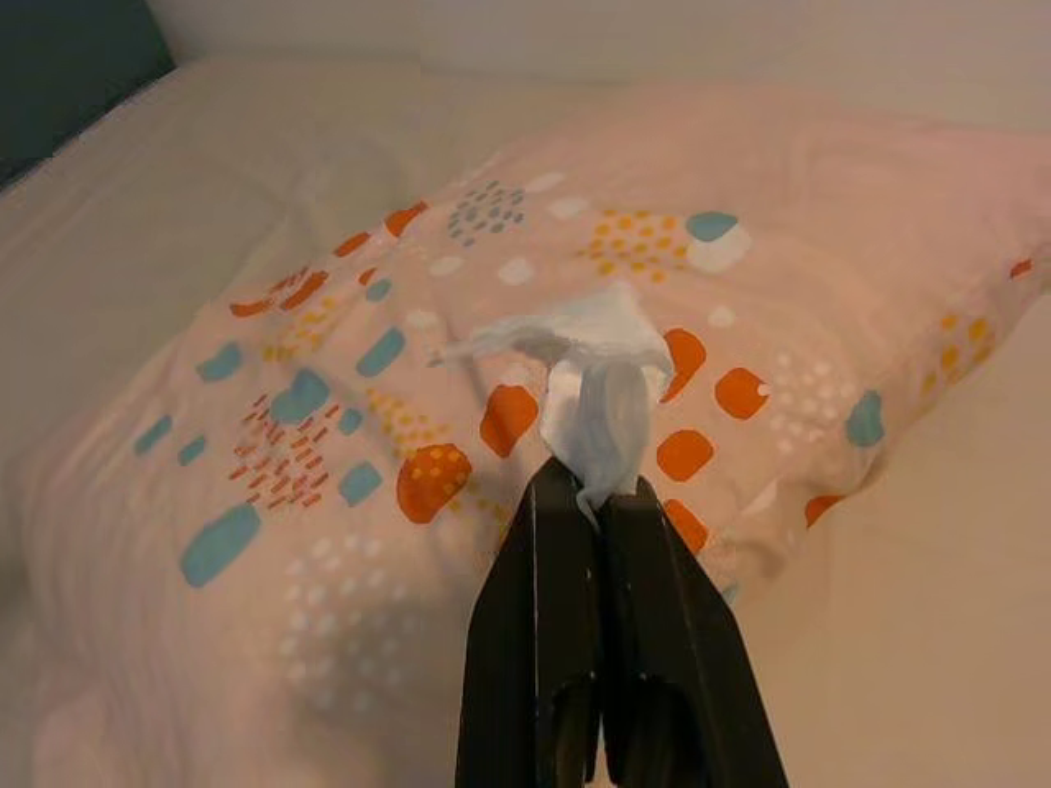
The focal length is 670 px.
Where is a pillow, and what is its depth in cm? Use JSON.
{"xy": [260, 534], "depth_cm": 28.0}
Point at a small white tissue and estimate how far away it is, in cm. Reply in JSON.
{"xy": [603, 353], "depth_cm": 9.4}
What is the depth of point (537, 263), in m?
0.33
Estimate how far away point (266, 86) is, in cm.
85.6
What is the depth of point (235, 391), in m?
0.34
